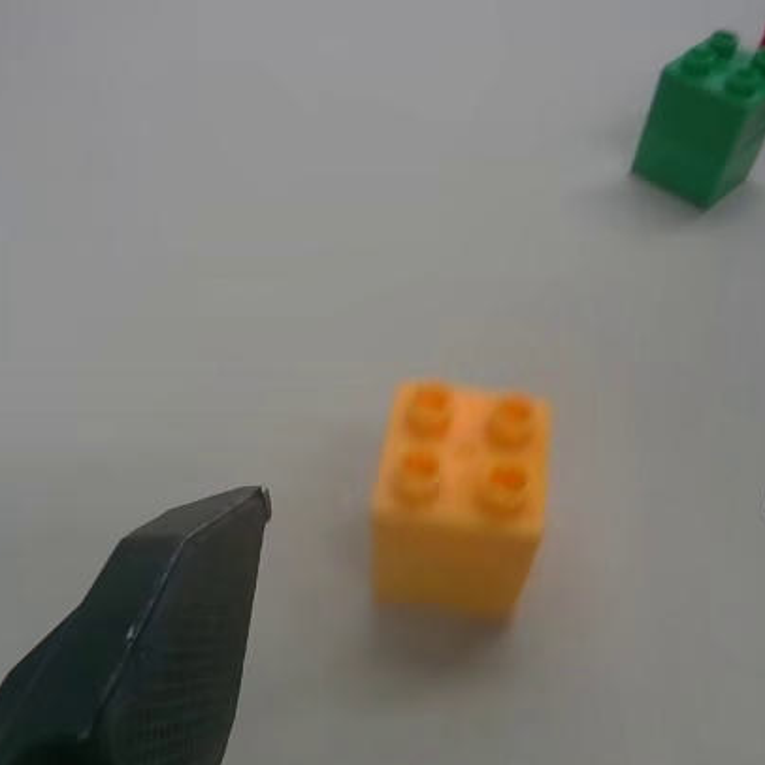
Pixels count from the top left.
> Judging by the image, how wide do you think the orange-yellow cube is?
0.030 m
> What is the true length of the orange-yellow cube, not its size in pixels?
0.043 m
